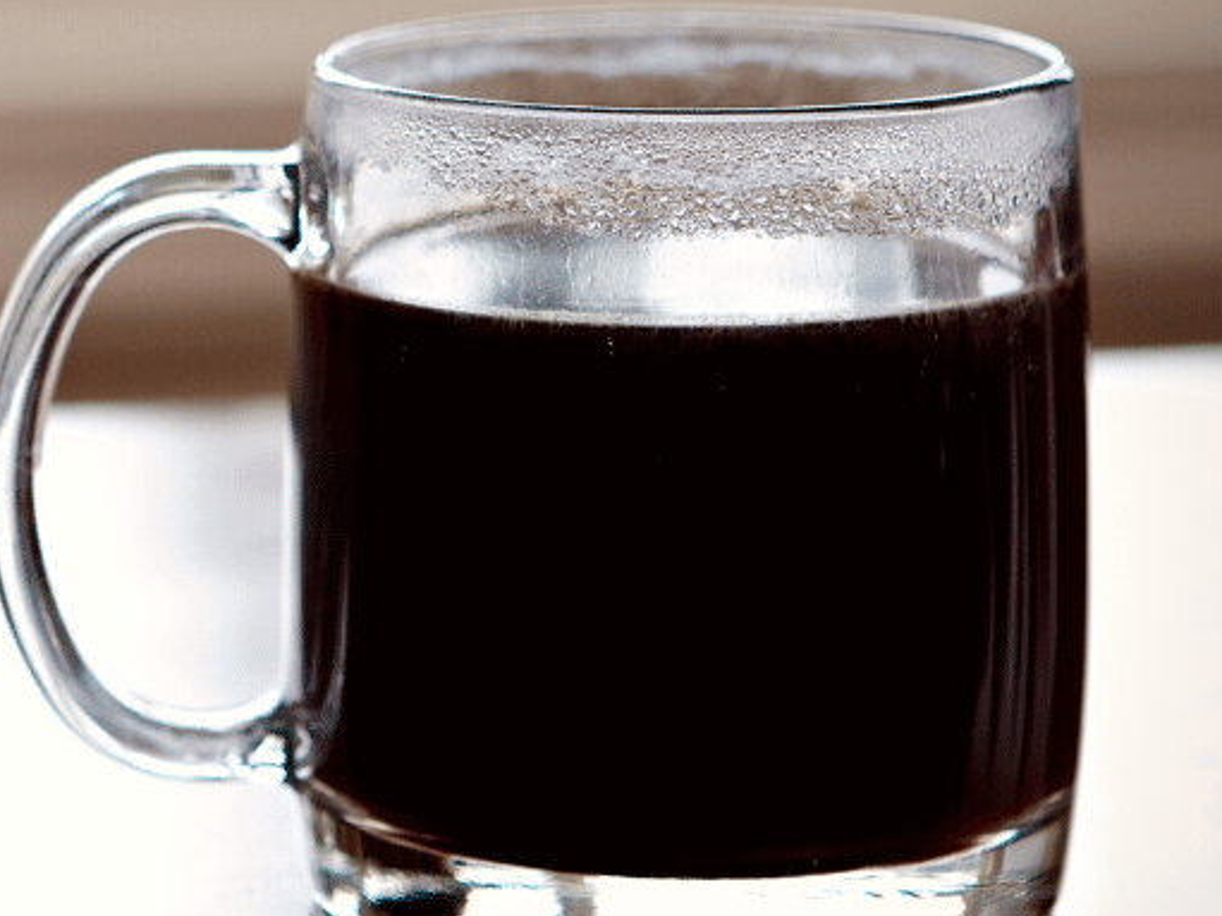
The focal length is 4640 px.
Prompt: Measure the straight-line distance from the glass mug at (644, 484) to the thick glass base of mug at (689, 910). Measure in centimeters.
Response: 4.4 centimeters

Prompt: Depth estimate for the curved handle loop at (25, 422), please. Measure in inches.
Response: 19.7 inches

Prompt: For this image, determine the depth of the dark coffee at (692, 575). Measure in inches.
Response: 18.4 inches

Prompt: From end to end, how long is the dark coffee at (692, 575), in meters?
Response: 0.079 meters

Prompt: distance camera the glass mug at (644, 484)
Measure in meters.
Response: 0.466 meters

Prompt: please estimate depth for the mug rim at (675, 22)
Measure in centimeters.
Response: 51.9 centimeters

